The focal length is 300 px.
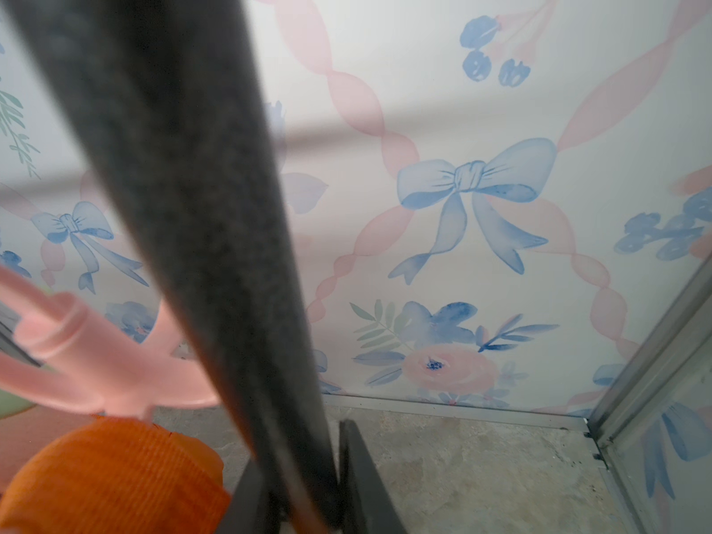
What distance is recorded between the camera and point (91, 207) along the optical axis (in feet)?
1.255

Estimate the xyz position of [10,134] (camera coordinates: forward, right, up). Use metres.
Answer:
(0.326, -0.442, 0.160)

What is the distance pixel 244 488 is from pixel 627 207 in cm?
40.3

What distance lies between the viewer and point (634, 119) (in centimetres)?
28.6

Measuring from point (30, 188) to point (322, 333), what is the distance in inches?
18.75

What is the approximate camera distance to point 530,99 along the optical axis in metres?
0.282

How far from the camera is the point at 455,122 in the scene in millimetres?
295

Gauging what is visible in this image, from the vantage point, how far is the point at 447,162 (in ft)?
1.043

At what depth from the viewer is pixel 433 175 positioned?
327mm

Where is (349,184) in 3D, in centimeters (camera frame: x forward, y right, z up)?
(34.0, -0.9, 8.7)

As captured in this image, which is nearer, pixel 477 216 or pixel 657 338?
pixel 477 216

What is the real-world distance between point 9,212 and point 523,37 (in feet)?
2.259

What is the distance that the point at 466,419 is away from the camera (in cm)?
53.1

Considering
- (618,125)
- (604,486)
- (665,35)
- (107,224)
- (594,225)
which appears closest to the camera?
(665,35)

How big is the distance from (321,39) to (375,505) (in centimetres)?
31.1

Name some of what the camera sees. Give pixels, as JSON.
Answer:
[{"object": "pink hook", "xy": [93, 361]}]

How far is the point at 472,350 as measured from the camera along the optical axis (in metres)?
0.482

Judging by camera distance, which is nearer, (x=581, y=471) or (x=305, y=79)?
(x=305, y=79)
